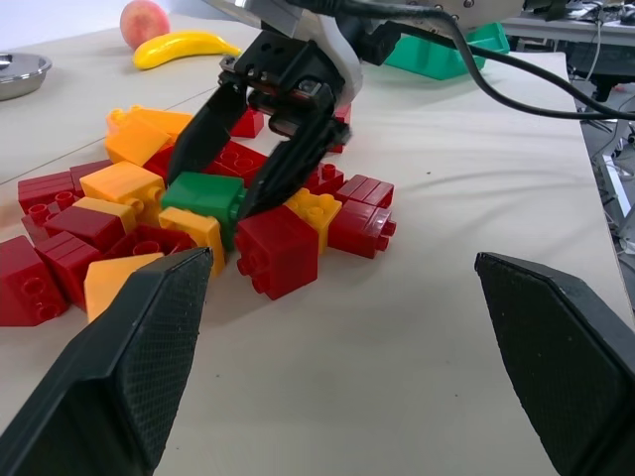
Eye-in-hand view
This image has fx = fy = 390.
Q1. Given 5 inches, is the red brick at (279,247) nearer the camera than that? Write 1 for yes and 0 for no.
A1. 0

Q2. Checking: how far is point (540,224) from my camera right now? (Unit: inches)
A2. about 10 inches

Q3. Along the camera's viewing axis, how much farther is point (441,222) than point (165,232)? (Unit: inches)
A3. about 2 inches

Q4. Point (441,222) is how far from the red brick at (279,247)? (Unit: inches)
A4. about 5 inches

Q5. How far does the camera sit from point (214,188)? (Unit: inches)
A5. about 9 inches

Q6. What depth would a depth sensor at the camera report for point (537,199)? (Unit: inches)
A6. about 11 inches

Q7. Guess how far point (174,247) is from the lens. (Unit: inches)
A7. about 8 inches

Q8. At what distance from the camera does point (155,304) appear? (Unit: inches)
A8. about 3 inches

